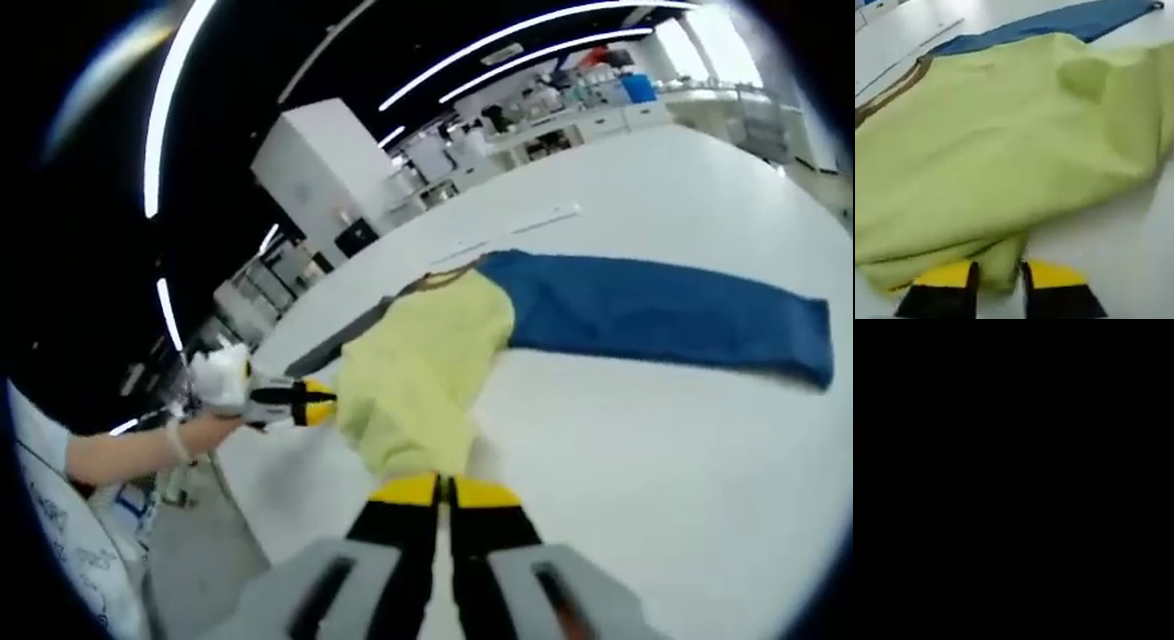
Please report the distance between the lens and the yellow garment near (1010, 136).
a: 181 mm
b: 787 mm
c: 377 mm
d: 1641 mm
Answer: a
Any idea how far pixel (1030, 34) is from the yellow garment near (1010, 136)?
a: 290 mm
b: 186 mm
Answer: b
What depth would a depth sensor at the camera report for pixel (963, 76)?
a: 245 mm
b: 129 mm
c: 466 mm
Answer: a
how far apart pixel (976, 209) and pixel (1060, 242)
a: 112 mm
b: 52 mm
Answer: b
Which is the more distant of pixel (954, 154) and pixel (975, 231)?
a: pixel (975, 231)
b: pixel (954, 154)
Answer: b
